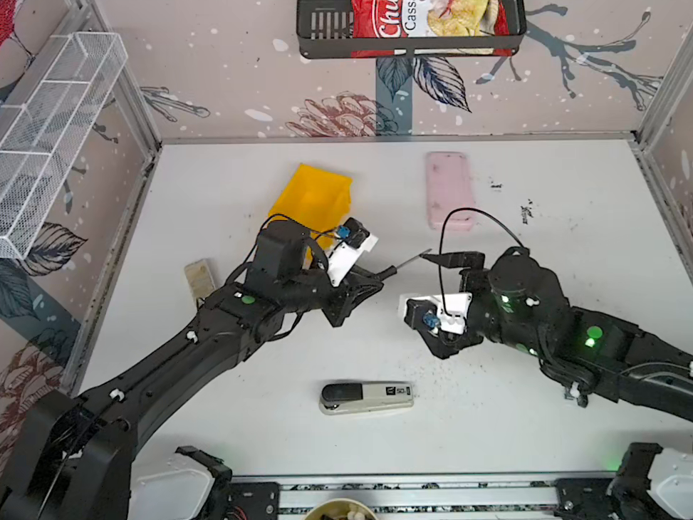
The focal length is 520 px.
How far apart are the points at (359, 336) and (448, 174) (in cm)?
42.2
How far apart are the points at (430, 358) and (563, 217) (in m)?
0.42
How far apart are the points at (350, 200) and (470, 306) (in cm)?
46.5
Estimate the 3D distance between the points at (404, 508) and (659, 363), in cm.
46.4
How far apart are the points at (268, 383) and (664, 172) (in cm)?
100.4
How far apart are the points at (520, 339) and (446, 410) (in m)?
0.31
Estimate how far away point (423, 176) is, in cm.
115.3
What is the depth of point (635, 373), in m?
0.51
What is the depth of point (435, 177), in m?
1.14
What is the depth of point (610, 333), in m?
0.56
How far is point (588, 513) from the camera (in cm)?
74.1
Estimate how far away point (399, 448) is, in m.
0.81
